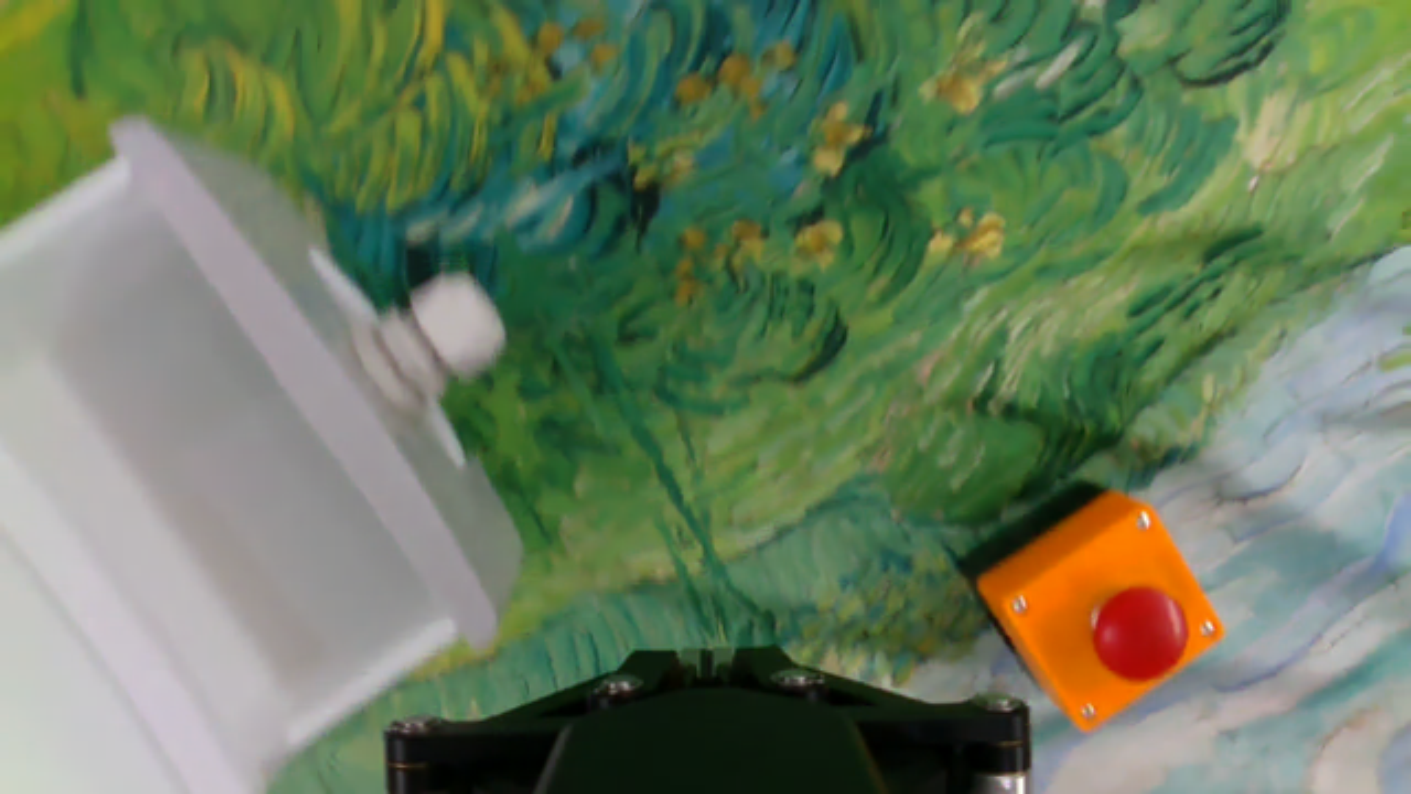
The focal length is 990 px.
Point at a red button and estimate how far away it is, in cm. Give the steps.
Location: (1138, 627)
Edges: (1094, 634), (1187, 634)
Apparent size = 1187 - 1094 = 93 px
True size ~ 3.6 cm
Distance from the camera = focal length * true size / apparent size = 990 * 3.6 / 93 = 38.3 cm
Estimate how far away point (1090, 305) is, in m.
0.477
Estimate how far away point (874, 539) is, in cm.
48.1
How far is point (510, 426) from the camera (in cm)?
45.9
